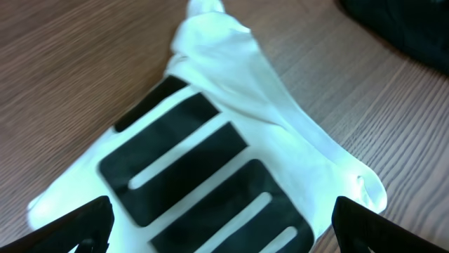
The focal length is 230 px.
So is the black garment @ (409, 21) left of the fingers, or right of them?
Hmm, right.
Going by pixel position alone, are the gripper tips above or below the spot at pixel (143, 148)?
In the image, the gripper tips are below the spot at pixel (143, 148).
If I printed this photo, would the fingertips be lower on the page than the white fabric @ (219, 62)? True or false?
True.
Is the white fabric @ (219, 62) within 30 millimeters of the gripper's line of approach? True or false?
False.
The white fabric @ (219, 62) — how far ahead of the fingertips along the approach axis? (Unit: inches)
Around 3.9 inches forward.
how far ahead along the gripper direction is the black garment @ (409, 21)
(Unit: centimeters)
24.5 centimeters in the pointing direction.
